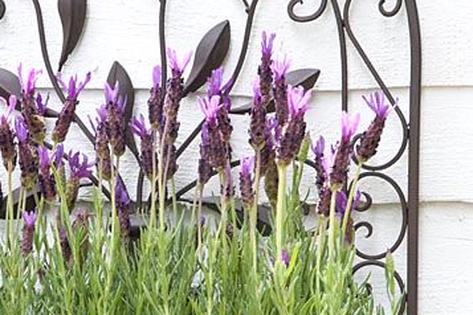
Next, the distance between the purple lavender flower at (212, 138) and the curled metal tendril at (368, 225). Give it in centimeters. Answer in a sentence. A straight line from the purple lavender flower at (212, 138) to the curled metal tendril at (368, 225) would be 19.0 cm long.
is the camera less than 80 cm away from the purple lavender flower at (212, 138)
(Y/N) N
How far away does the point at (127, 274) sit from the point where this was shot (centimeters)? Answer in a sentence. The distance from the camera to the point at (127, 274) is 159.2 cm.
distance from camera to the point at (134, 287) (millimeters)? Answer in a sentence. From where the picture was taken, the point at (134, 287) is about 1590 mm away.
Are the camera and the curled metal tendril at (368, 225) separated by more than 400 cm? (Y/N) N
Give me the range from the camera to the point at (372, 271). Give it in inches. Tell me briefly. The depth of the point at (372, 271) is 66.8 in.
